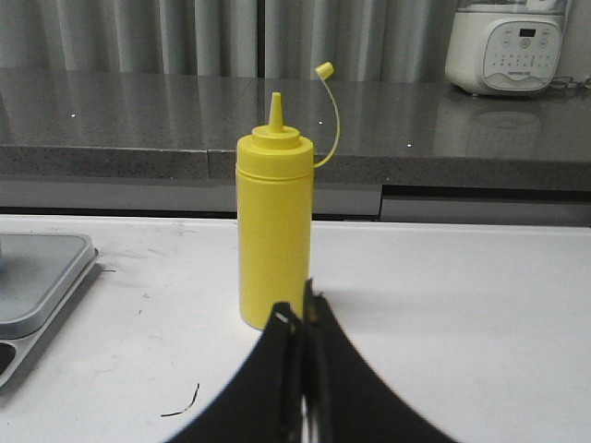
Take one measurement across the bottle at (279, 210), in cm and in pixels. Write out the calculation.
Actual size ≈ 5.9 cm
Edges: (237, 208), (311, 212)
Apparent size = sqrt((311 - 237)^2 + (212 - 208)^2) = 74 px
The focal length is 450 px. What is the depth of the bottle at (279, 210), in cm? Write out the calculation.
Depth = focal length * actual size / apparent size = 450 * 5.9 / 74 = 35.9 cm
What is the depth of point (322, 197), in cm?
60.0
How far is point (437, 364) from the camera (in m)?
0.37
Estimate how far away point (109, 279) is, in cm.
46.8
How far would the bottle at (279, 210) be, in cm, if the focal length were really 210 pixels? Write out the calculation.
Depth = focal length * actual size / apparent size = 210 * 5.9 / 74 = 16.7 cm
